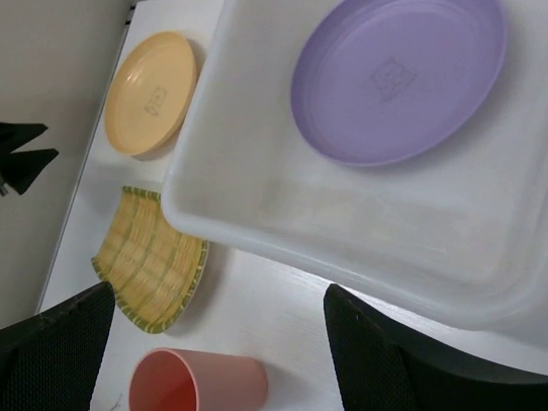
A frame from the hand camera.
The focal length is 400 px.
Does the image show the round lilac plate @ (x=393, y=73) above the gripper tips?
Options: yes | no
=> yes
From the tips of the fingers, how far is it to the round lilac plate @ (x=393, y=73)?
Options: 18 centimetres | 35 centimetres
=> 35 centimetres
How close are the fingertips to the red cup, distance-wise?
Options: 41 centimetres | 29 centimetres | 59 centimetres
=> 29 centimetres
